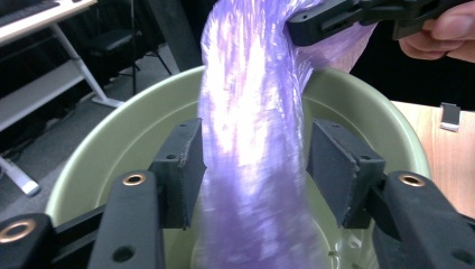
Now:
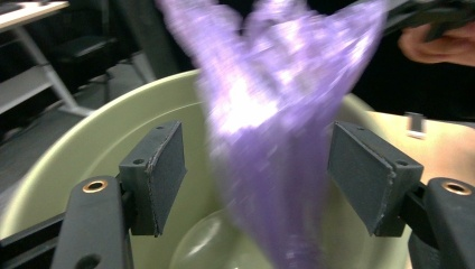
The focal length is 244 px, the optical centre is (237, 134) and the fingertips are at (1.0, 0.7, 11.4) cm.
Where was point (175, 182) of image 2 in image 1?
[199, 177]
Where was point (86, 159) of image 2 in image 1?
[117, 148]
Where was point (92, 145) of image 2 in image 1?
[122, 134]
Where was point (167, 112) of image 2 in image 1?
[189, 104]
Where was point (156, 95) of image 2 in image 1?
[178, 88]
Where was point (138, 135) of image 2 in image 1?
[161, 126]
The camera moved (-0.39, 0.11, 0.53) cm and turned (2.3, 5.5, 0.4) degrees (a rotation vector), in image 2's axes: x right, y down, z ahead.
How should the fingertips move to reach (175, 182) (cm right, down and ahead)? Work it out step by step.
Same point in image 1: (199, 177)
Lens distortion: small
With the camera's turn undone = (199, 177) rotated by (-2.3, -5.5, -0.4) degrees = (175, 189)
Shift in y = 189 − 182 = 7 px, too small to triangulate
Depth ≈ 9.4 cm
Right of the camera = (x − centre x) × depth / focal length = (175 − 237) × 9.4 / 244 = -2.4 cm
Down from the camera = (y − centre y) × depth / focal length = (182 − 134) × 9.4 / 244 = 1.8 cm
From the fingertips = (right, down, depth) − fingertips = (-2.4, 1.8, 9.4) − (1.0, 0.7, 11.4) = (-3.4, 1.1, -2.0) cm
If I closed now, would that point be between the fingertips? maybe
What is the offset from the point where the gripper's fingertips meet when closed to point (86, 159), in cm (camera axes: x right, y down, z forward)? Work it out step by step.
Same point in image 1: (117, 148)
Lens distortion: small
With the camera's turn undone = (117, 148) rotated by (-2.3, -5.5, -0.4) degrees = (86, 160)
Shift in y = 160 − 159 = 1 px, too small to triangulate
Depth ≈ 18.3 cm
Right of the camera = (x − centre x) × depth / focal length = (86 − 237) × 18.3 / 244 = -11.3 cm
Down from the camera = (y − centre y) × depth / focal length = (159 − 134) × 18.3 / 244 = 1.9 cm
From the fingertips = (right, down, depth) − fingertips = (-11.3, 1.9, 18.3) − (1.0, 0.7, 11.4) = (-12.3, 1.2, 6.9) cm
If I closed now, would that point be between the fingertips? no
